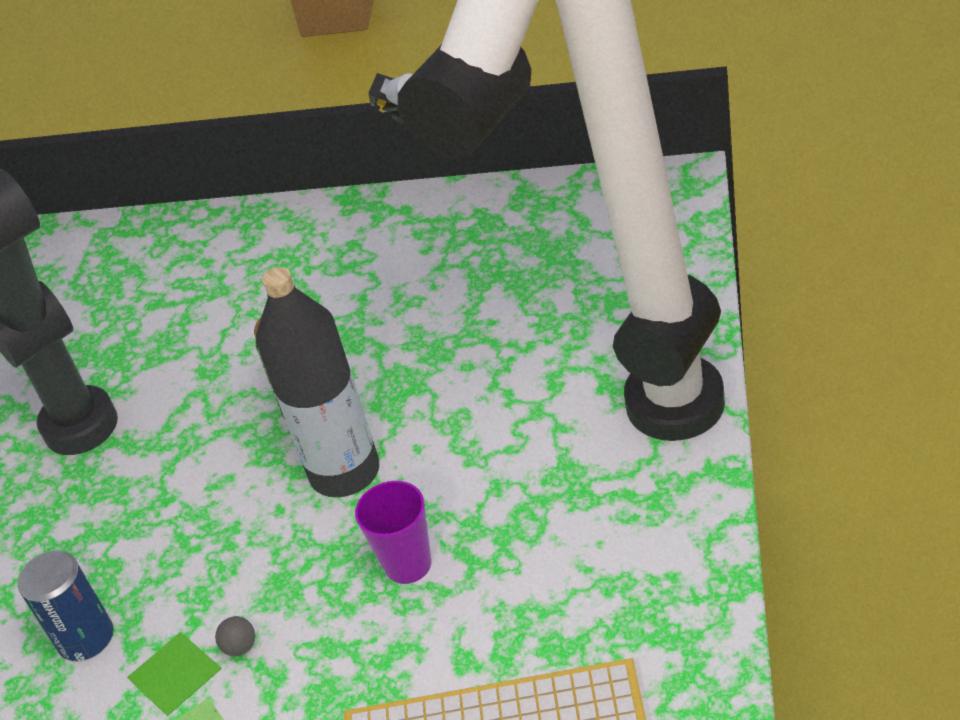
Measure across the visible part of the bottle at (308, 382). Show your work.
Physical size ~ 8.6 cm
Opposite edges: (276, 395), (349, 367)
Size in pixels = sqrt((349 - 276)**2 + (395 - 367)**2) = 78 px
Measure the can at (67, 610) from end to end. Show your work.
Physical size ~ 13.2 cm
Opposite edges: (36, 556), (94, 656)
Size in pixels = sqrt((94 - 36)**2 + (656 - 556)**2) = 116 px
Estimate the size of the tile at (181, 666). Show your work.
Physical size ~ 7.4 cm
Opposite edges: (147, 696), (200, 650)
Size in pixels = sqrt((200 - 147)**2 + (696 - 650)**2) = 70 px
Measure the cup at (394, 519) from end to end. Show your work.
Physical size ~ 11.5 cm
Opposite edges: (377, 484), (423, 576)
Size in pixels = sqrt((423 - 377)**2 + (576 - 484)**2) = 103 px
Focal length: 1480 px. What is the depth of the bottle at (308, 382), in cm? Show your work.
Distance = focal length * physical size / size in pixels = 1480 * 8.6 / 78 = 163.2 cm
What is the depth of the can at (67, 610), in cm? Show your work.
Distance = focal length * physical size / size in pixels = 1480 * 13.2 / 116 = 168.4 cm
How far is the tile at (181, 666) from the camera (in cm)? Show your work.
Distance = focal length * physical size / size in pixels = 1480 * 7.4 / 70 = 156.5 cm
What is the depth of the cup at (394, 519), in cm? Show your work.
Distance = focal length * physical size / size in pixels = 1480 * 11.5 / 103 = 165.2 cm
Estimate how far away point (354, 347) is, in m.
1.92
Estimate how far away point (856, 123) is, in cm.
328.5
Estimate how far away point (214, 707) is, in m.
1.56
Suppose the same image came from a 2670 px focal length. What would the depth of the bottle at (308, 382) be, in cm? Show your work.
Distance = focal length * physical size / size in pixels = 2670 * 8.6 / 78 = 294.4 cm
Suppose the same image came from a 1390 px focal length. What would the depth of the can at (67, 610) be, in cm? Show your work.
Distance = focal length * physical size / size in pixels = 1390 * 13.2 / 116 = 158.2 cm
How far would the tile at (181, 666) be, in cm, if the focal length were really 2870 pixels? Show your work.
Distance = focal length * physical size / size in pixels = 2870 * 7.4 / 70 = 303.4 cm
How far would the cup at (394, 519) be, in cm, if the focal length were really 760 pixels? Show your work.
Distance = focal length * physical size / size in pixels = 760 * 11.5 / 103 = 84.9 cm
